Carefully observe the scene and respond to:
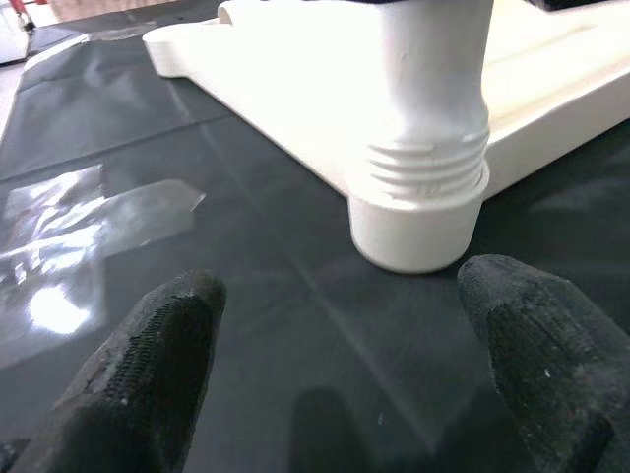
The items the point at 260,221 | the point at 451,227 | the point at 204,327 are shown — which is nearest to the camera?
the point at 204,327

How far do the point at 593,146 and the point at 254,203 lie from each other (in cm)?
20.6

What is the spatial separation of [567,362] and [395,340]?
95 millimetres

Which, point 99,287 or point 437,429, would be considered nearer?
point 437,429

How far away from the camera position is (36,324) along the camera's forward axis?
178mm

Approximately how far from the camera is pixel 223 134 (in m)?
0.310

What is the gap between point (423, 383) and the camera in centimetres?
14.1

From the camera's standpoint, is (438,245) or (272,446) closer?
(272,446)

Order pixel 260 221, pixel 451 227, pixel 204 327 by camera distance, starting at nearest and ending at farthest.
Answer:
pixel 204 327 → pixel 451 227 → pixel 260 221

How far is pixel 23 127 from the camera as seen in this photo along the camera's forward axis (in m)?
0.358

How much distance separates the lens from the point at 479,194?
152 millimetres

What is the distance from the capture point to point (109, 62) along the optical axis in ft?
1.622

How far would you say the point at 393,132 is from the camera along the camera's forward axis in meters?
0.137

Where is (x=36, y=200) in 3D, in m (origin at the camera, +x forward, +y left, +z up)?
(0.259, 0.185, 0.023)

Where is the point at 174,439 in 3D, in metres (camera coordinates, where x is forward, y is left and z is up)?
(0.069, 0.025, -0.035)

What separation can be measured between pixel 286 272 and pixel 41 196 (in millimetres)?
189

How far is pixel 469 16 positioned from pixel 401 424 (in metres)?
0.126

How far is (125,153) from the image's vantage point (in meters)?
0.302

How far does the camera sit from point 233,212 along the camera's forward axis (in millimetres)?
228

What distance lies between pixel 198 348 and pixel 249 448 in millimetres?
66

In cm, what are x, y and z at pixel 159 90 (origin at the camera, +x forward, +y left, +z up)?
(40.2, 16.2, 14.7)

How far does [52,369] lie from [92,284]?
46 millimetres

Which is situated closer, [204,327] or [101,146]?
[204,327]
